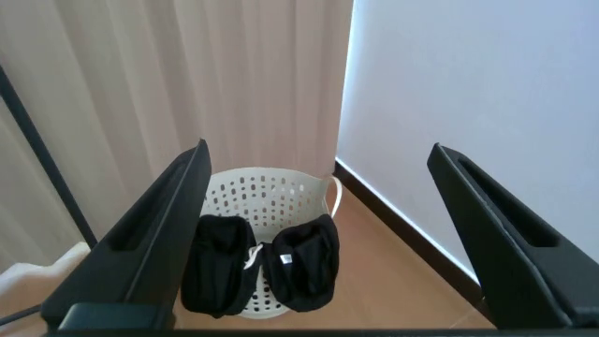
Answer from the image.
In this image, the depth of the surface at (421, 148) is roughly 1.009 m.
Going straight from the surface at (394, 154) to the surface at (392, 39) covers 0.399 m.
Relative to the camera, the surface at (394, 154) sits at a depth of 1.132 m.
Looking through the camera, the surface at (63, 245) is about 1.054 m away.
Looking through the camera, the surface at (436, 137) is about 0.943 m away.
